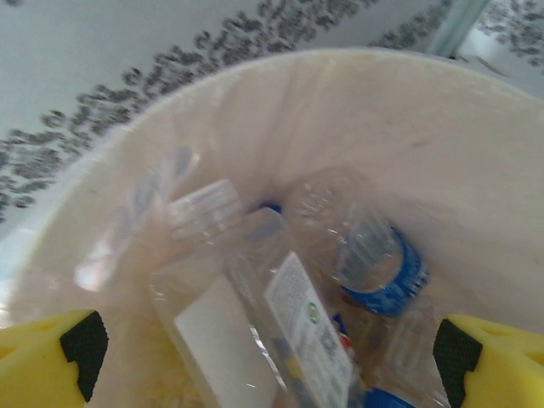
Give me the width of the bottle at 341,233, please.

6.3 centimeters.

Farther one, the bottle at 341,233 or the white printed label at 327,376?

The bottle.

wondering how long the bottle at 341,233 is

11.8 centimeters.

